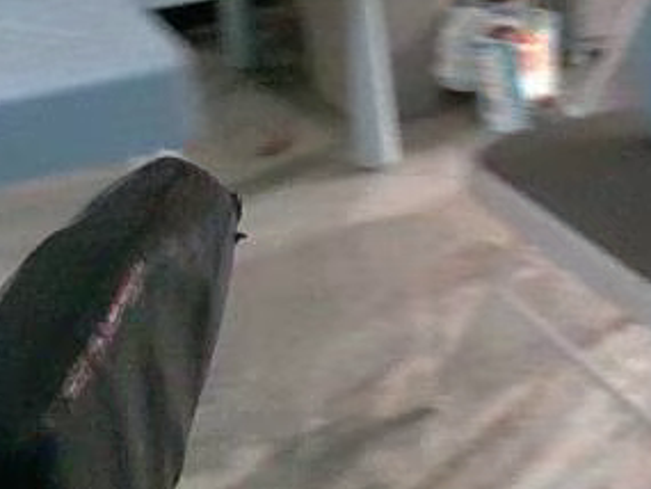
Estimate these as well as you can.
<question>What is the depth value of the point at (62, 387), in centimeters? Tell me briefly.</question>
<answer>Roughly 7cm from the viewpoint.</answer>
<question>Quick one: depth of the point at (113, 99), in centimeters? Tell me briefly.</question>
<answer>Depth: 47cm.</answer>
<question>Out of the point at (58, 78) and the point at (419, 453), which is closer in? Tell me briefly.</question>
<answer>the point at (58, 78)</answer>
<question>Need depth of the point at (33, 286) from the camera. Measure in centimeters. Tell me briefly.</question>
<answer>I'd estimate 7cm.</answer>
